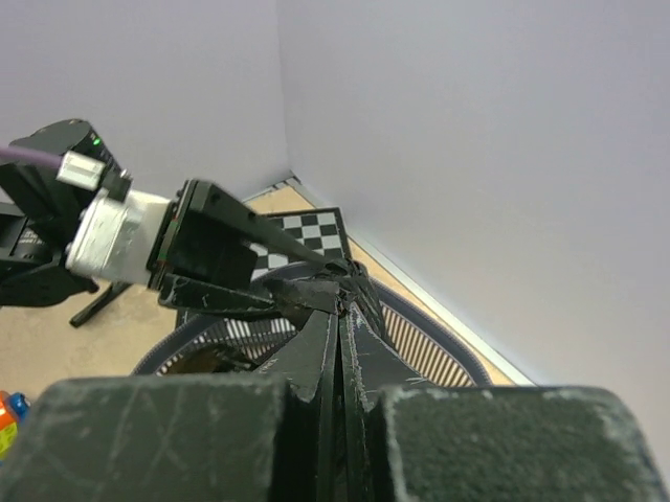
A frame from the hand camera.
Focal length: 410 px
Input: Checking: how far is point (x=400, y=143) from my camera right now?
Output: approx. 26.6 in
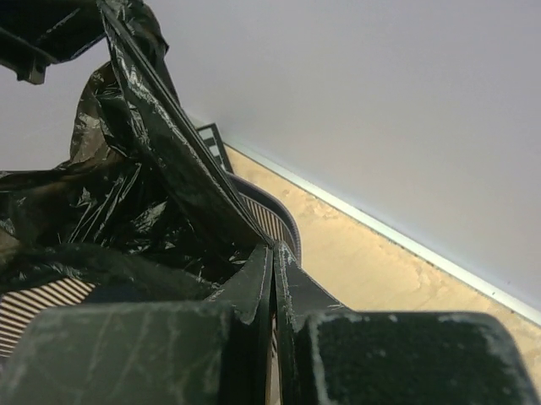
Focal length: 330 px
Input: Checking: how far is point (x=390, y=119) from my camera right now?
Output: approx. 18.7 in
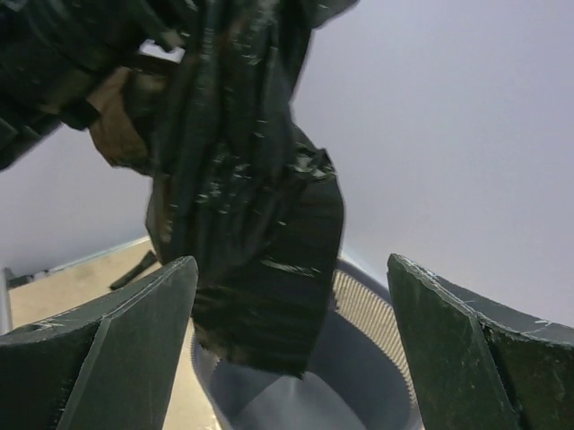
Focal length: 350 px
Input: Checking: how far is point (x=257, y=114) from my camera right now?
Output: approx. 8.0 in
